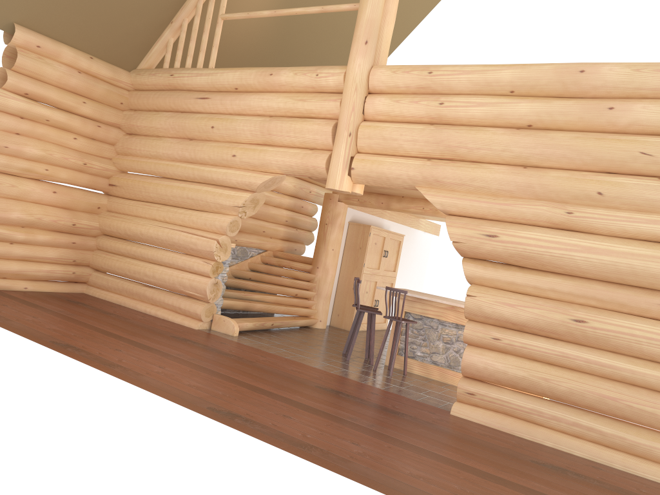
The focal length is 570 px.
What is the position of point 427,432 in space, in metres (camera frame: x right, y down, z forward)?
(1.04, 1.98, 6.12)

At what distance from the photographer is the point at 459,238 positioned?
286 inches

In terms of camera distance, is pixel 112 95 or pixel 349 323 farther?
pixel 349 323

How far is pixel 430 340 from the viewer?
9186 mm

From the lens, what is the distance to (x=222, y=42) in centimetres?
1184

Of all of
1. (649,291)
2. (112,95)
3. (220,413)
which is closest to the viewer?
(220,413)

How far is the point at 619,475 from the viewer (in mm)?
5864

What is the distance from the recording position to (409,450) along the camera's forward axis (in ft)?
17.7

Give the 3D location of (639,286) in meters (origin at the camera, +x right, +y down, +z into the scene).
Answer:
(3.43, 0.43, 6.34)

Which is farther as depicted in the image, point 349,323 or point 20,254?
point 349,323

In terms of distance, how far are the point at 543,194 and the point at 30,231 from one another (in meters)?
8.45

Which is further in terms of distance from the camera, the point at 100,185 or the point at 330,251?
the point at 330,251

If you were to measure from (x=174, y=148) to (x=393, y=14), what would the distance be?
4423mm

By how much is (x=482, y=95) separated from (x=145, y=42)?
22.0ft

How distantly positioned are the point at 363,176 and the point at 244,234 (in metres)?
4.50

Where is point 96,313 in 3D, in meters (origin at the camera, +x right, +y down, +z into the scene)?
(-3.78, 1.07, 9.25)

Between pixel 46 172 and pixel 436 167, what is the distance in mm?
6900

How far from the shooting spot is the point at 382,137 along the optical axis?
8061 millimetres

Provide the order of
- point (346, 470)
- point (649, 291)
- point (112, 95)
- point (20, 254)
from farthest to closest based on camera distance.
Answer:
point (112, 95) → point (20, 254) → point (649, 291) → point (346, 470)

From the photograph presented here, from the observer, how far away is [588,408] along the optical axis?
252 inches

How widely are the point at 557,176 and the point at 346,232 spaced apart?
22.0 ft

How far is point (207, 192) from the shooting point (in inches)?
387

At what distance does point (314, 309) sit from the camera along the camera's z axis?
40.2ft
